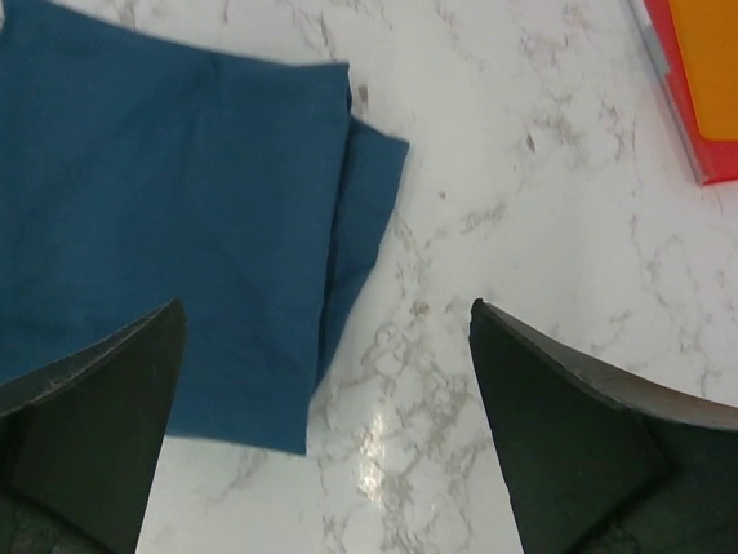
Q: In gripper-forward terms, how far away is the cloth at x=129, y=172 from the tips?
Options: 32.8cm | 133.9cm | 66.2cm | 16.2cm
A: 16.2cm
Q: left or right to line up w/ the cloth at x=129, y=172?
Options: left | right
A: left
